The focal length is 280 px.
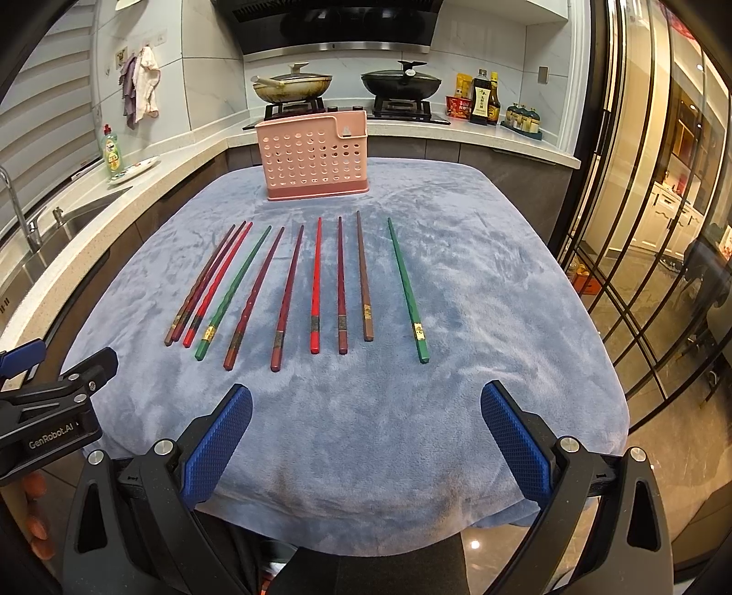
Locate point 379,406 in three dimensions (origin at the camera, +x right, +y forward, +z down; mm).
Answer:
(8, 204, 74)

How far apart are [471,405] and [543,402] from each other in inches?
2.63

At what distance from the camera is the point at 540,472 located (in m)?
0.061

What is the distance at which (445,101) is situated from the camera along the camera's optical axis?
1.136 m

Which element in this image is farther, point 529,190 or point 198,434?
point 529,190

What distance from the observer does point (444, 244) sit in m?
0.355

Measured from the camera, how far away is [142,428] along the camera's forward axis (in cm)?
17.6

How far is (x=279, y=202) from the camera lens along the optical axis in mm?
461

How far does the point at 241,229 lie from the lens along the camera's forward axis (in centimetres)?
39.7

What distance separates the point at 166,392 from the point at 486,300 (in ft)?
1.085

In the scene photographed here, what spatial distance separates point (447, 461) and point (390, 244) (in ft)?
0.855

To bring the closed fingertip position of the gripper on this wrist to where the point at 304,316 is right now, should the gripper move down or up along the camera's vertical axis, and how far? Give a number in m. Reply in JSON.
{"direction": "up", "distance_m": 0.027}

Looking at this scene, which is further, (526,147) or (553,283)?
(526,147)

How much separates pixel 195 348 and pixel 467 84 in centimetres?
154.6

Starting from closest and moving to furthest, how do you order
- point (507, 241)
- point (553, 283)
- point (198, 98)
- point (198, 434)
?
1. point (198, 434)
2. point (553, 283)
3. point (507, 241)
4. point (198, 98)

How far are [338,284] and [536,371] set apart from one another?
21.4 cm

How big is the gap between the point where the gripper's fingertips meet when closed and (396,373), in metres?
0.099

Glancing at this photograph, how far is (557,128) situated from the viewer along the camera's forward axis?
32.91 inches

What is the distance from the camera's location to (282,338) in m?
0.245

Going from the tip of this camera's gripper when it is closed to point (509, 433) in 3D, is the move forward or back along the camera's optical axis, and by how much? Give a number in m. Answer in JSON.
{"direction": "back", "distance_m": 0.044}

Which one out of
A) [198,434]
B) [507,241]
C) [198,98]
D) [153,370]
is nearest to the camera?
[198,434]

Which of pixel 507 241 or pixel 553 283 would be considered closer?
pixel 553 283

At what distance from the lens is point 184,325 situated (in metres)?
0.261

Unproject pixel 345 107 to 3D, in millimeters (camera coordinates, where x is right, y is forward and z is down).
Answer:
(-107, 1115, -962)

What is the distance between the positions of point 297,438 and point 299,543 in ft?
0.262

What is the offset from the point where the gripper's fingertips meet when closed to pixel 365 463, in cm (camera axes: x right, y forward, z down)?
(-0.3, 4.3, 7.0)

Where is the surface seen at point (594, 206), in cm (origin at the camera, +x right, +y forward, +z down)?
(90.1, 80.7, -40.3)
